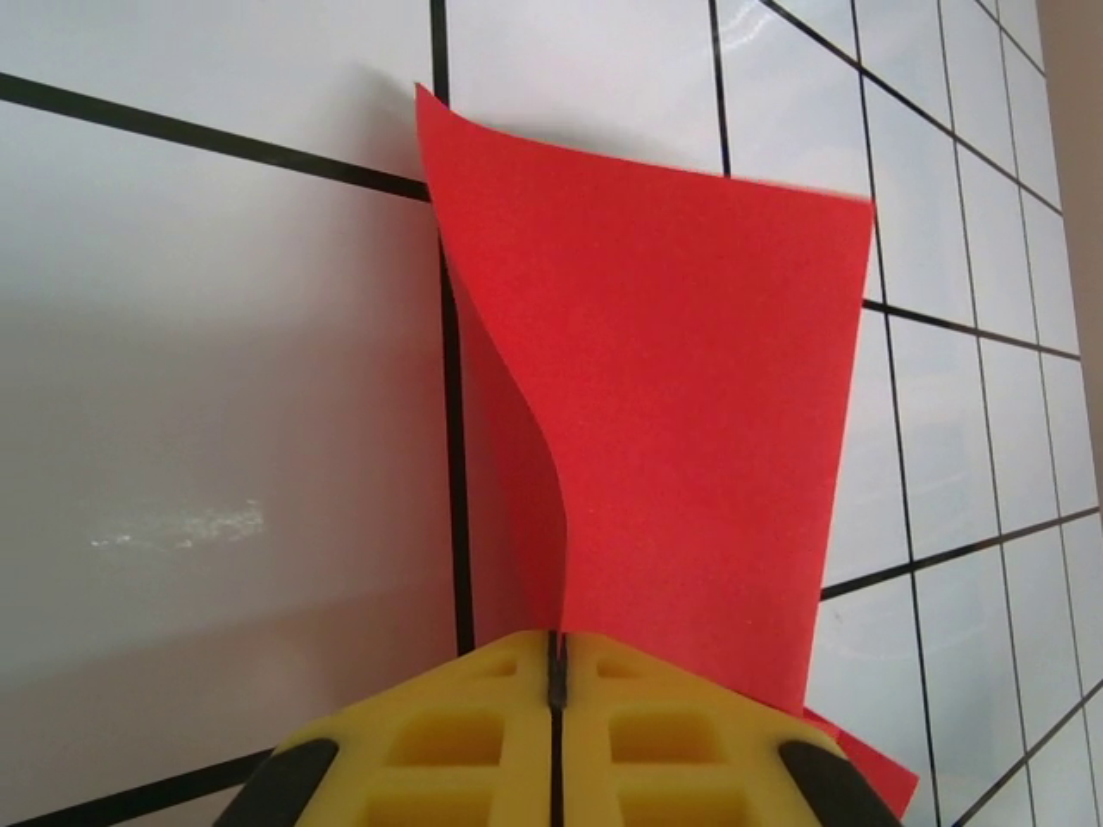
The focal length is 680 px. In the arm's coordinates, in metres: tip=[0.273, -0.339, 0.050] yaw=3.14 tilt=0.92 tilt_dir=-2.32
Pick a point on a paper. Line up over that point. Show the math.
Paper: at (660, 317)
Spot straight below the gripper: (408, 632)
Gap right in the image ≈ 0.049 m
Gap up in the image ≈ 0.065 m
Image right, in the arm's axes = (cos(yaw), sin(yaw)) = (cos(3.14), sin(3.14)) = (-1.000, 0.002)
Image up, in the arm's axes = (-sin(yaw), cos(yaw)) = (-0.002, -1.000)
Move = gap right * image right + gap up * image up = 0.049 * (-1.000, 0.002) + 0.065 * (-0.002, -1.000) = (-0.049, -0.065) m
Goal = tip + move = (0.273, -0.339) + (-0.049, -0.065) = (0.224, -0.404) m
Length of the move = sqrt((-0.049)^2 + (-0.065)^2) = 0.081 m
Lined up before the move (within 0.02 m)? 0.081 >= 0.02, so no
